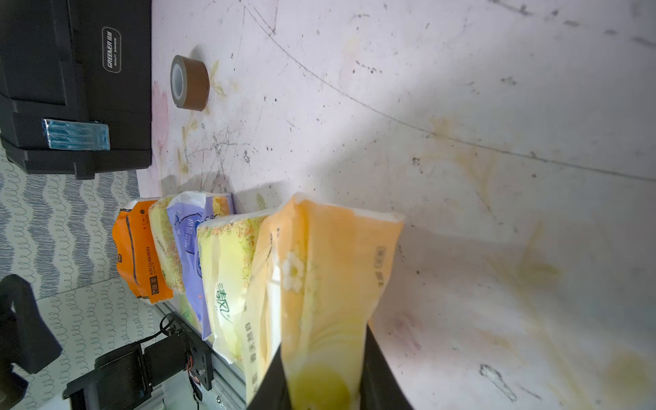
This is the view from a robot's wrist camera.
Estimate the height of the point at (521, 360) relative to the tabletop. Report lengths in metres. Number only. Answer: 0.000
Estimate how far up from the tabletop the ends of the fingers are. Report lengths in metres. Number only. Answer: 0.070
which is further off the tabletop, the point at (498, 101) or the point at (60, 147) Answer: point at (60, 147)
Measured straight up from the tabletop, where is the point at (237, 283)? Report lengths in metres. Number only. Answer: 0.050
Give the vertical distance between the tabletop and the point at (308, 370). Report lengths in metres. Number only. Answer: 0.097
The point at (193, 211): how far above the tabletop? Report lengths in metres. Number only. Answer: 0.036
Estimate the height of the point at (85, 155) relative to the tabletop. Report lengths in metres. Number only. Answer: 0.099
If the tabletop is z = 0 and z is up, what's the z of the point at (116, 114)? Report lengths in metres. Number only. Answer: 0.054
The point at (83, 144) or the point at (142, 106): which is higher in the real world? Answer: point at (83, 144)
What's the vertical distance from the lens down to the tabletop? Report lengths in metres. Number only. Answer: 0.136
